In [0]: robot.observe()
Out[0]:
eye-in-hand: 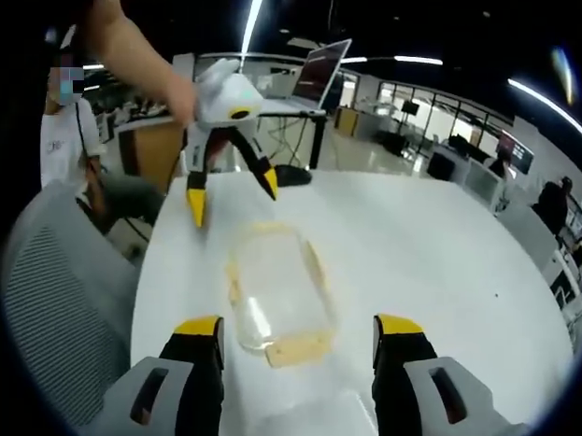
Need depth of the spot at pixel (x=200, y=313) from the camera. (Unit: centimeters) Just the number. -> 18.0
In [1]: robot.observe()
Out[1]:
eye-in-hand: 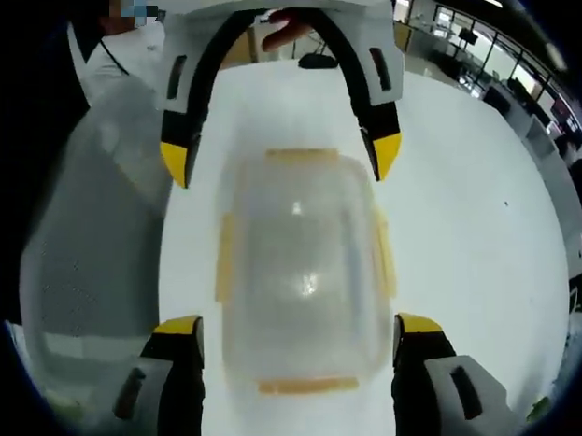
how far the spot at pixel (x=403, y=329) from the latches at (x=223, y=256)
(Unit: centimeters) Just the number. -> 18.0
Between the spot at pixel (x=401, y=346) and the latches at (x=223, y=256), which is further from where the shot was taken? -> latches at (x=223, y=256)
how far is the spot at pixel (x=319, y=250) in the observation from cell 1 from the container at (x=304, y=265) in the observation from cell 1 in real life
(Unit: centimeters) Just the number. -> 2.3
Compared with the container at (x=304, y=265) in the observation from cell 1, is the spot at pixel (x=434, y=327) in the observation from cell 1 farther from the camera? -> No.
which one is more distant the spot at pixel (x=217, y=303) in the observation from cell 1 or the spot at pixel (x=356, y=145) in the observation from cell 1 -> spot at pixel (x=356, y=145) in the observation from cell 1
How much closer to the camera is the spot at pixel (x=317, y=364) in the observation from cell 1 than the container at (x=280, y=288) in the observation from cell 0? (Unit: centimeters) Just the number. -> 7.1
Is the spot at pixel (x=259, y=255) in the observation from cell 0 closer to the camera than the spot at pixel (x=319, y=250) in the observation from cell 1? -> No.
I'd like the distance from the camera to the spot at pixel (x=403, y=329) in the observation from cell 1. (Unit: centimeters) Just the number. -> 7.5
